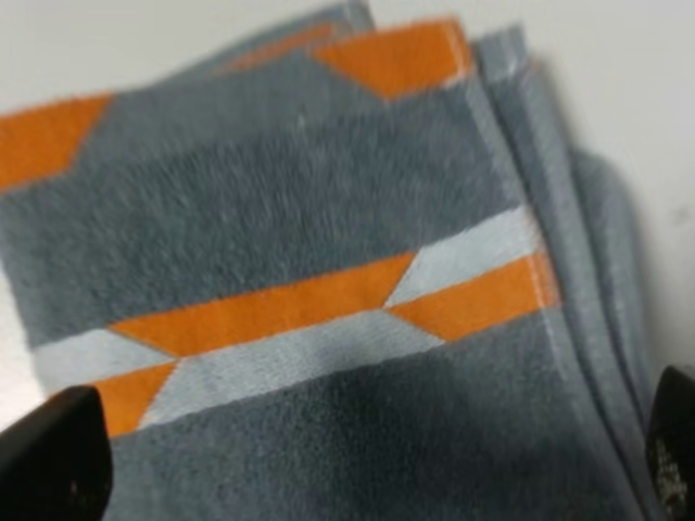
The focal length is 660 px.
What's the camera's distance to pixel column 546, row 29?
~23.9 centimeters
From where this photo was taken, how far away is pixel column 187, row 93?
~22.3 centimeters
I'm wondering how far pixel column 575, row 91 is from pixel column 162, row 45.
~14.8 centimeters
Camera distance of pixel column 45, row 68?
~24.0 centimeters
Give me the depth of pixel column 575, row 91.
~23.6 centimeters
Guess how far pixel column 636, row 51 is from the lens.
~23.8 centimeters
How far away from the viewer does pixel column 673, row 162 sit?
~23.2 centimeters
